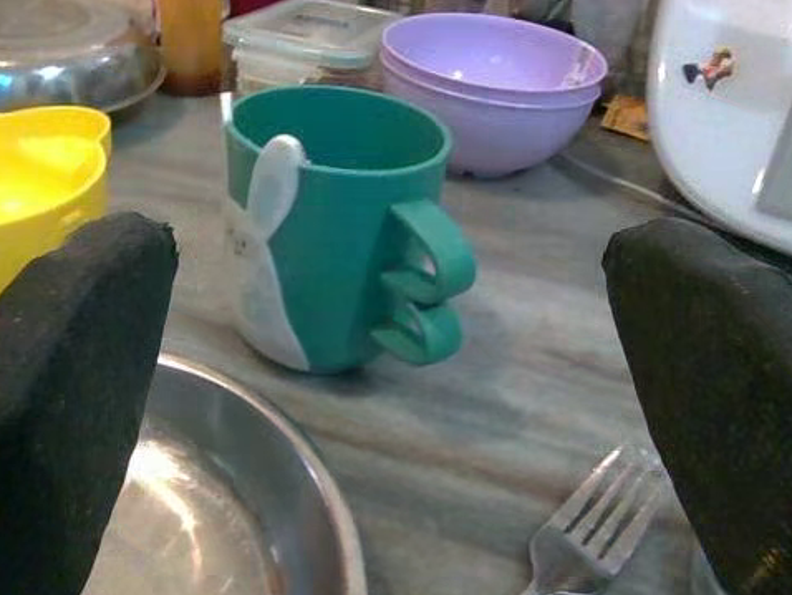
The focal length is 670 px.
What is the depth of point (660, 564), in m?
0.20
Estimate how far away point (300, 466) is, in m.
0.19
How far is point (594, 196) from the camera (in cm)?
42.9
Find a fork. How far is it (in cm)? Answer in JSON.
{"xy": [587, 519], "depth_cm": 21.5}
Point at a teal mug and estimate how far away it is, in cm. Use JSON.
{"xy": [332, 224], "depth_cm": 21.0}
